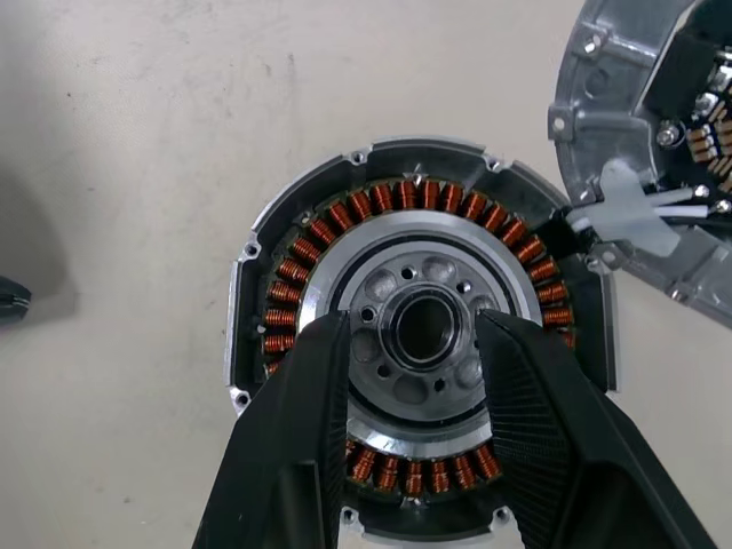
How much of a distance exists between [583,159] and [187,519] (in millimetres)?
136

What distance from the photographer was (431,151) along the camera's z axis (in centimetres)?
11.4

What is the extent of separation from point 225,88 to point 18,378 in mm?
104

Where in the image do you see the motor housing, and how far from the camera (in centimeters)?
(424, 344), 10.9 centimeters

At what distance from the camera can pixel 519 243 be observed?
11.8 cm

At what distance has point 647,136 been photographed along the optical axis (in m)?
0.093

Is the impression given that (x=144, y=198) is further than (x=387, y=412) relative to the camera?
Yes

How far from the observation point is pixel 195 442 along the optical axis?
12.4cm

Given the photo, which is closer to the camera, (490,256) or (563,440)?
(563,440)

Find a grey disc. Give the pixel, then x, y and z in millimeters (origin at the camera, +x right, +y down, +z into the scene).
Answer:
(622,127), at (56, -31, 94)

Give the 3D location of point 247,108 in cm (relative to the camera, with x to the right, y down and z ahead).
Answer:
(-3.5, -5.3, 14.2)

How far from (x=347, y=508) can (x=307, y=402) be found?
4.9 cm

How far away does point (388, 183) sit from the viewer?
0.118 m

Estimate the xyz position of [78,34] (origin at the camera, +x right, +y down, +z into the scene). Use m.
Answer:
(-0.090, -0.077, 0.143)

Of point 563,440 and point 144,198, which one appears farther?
point 144,198

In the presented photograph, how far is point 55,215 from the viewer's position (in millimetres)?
133

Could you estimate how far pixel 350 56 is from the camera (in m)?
0.147

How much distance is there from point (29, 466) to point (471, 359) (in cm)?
12.1

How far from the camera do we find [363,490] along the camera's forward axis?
105mm
